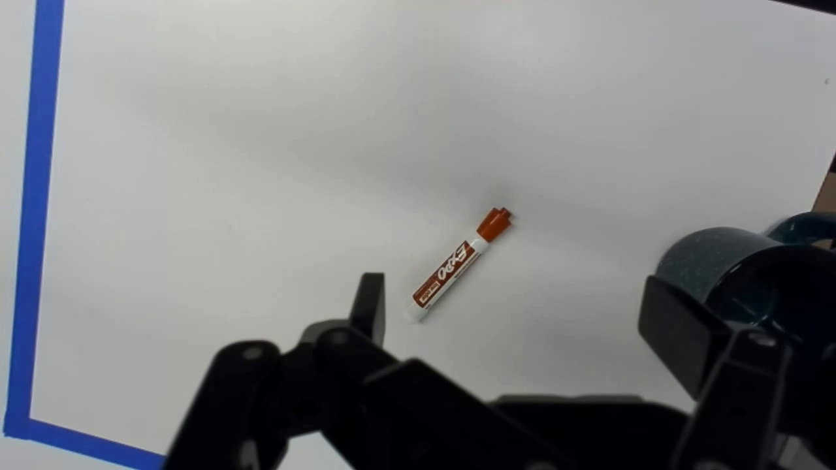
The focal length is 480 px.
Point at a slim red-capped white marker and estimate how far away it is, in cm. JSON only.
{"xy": [494, 224], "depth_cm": 37.7}
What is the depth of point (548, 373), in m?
0.41
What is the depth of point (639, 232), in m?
0.38
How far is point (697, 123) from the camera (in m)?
0.36
